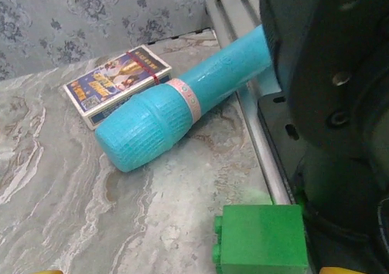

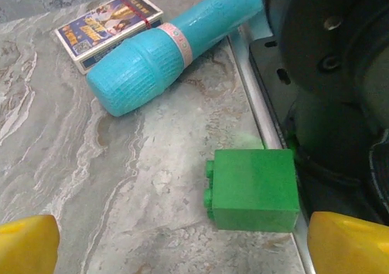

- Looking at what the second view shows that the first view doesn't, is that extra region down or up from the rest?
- down
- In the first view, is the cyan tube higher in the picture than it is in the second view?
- no
